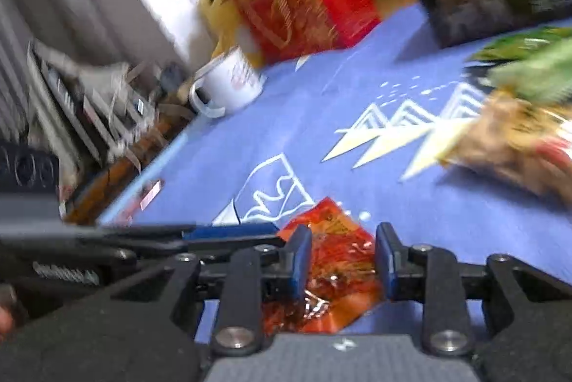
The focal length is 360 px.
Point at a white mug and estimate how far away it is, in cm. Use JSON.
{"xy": [228, 79], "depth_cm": 51.9}
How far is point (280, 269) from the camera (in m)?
0.099
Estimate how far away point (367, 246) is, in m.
0.167
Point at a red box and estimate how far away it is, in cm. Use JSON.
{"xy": [317, 7], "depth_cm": 48.8}
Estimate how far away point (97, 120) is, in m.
0.745
